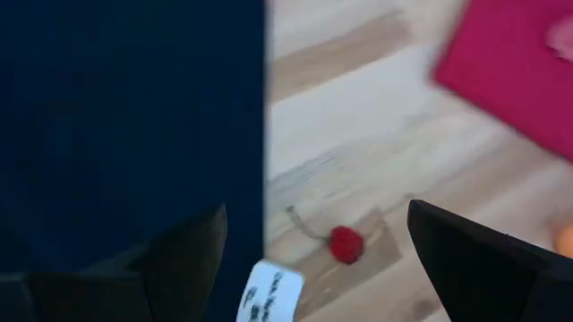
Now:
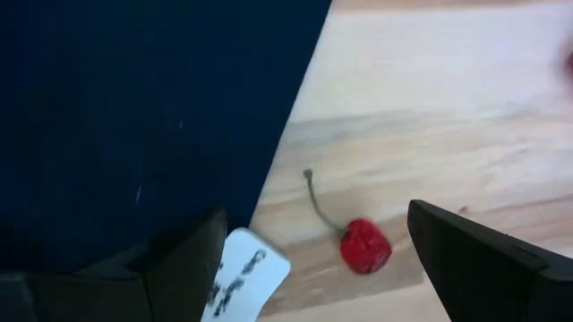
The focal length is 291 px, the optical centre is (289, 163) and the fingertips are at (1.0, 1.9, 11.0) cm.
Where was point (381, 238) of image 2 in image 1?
[354, 233]
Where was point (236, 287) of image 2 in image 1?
[270, 305]
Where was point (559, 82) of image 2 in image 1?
[431, 89]
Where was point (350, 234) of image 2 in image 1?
[333, 239]
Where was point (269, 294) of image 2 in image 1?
[296, 303]
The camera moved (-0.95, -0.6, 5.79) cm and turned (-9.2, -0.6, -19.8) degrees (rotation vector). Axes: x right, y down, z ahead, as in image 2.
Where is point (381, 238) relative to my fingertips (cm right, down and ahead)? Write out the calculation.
In image 1: (354, 233)
Lens distortion: small
Corrected for the turn = (354, 233) rotated by (9.2, 0.6, 19.8) degrees = (336, 204)
Disparity in x = 336 - 381 = -45 px
Pixels from centre = 336 - 289 = 47 px
Depth = (focal length * move right - pixels from centre * move ahead) / disparity = (291 * (-0.95) - 47 * 5.79) / (-45) = (-276.45 - 272.13) / (-45) = -548.58 / (-45) = 12.2 cm
Right of the camera = (x - centre x) * depth / focal length = (381 - 289) * 12.2 / 291 = 3.9 cm
Down from the camera = (y - centre y) * depth / focal length = (238 - 163) * 12.2 / 291 = 3.1 cm
From the fingertips = (right, down, depth) - fingertips = (3.9, 3.1, 12.2) - (1.0, 1.9, 11.0) = (2.9, 1.2, 1.2) cm
Between the fingers? maybe
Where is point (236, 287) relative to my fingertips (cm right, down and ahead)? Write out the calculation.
In image 1: (270, 305)
Lens distortion: small
Corrected for the turn = (270, 305) rotated by (9.2, 0.6, 19.8) degrees = (238, 239)
Disparity in y = 239 - 287 = -48 px
Pixels from centre = 239 - 163 = 76 px
Depth = (focal length * move down - pixels from centre * move ahead) / disparity = (291 * (-0.6) - 76 * 5.79) / (-48) = (-174.6 - 440.04) / (-48) = -614.64 / (-48) = 12.8 cm
Right of the camera = (x - centre x) * depth / focal length = (236 - 289) * 12.8 / 291 = -2.3 cm
Down from the camera = (y - centre y) * depth / focal length = (287 - 163) * 12.8 / 291 = 5.5 cm
From the fingertips = (right, down, depth) - fingertips = (-2.3, 5.5, 12.8) - (1.0, 1.9, 11.0) = (-3.3, 3.6, 1.8) cm
Between the fingers? no
